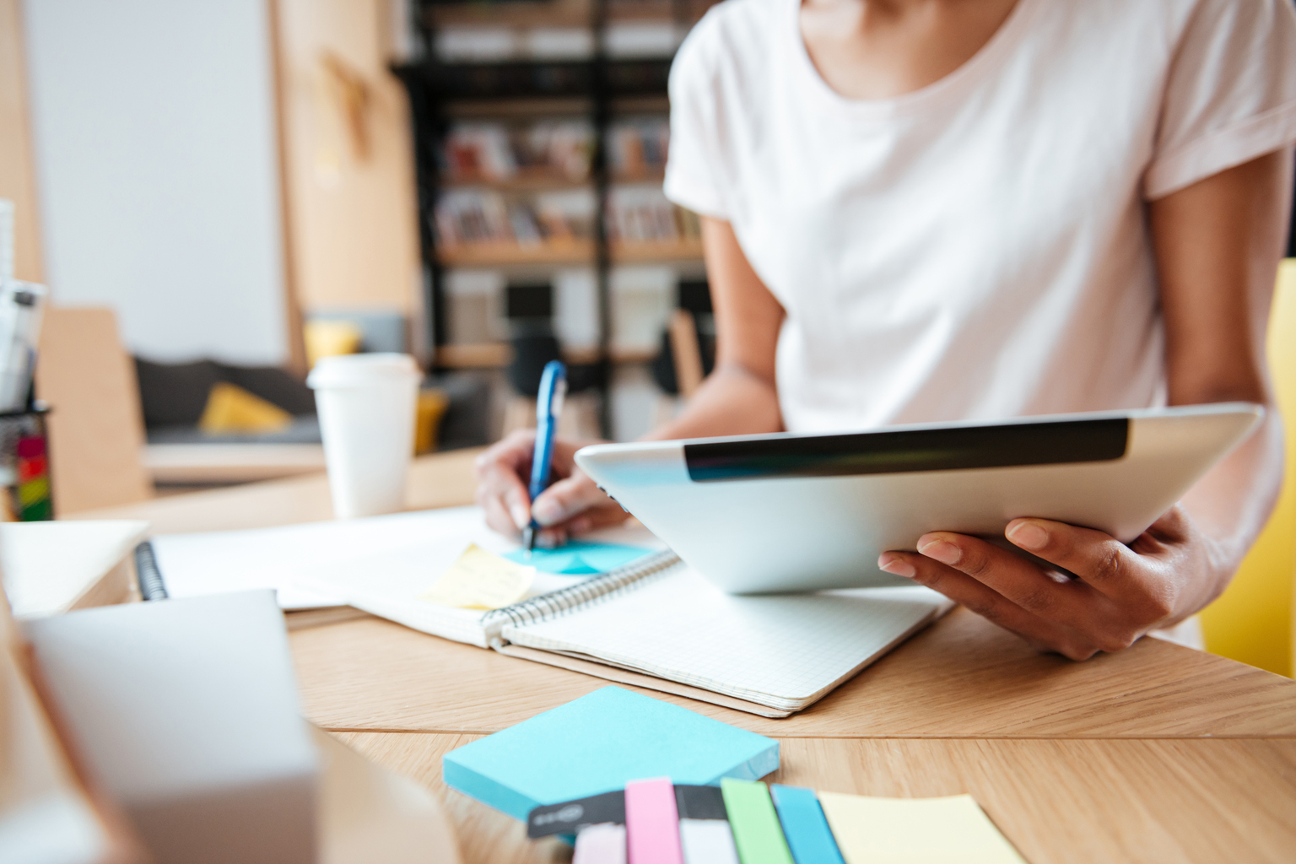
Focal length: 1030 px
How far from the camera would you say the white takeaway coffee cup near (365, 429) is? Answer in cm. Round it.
65cm

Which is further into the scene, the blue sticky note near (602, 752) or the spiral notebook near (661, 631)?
the spiral notebook

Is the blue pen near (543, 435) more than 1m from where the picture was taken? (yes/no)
no

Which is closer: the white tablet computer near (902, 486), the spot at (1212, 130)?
the white tablet computer near (902, 486)

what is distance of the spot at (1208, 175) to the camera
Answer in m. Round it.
0.55m

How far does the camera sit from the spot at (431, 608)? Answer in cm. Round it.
42cm

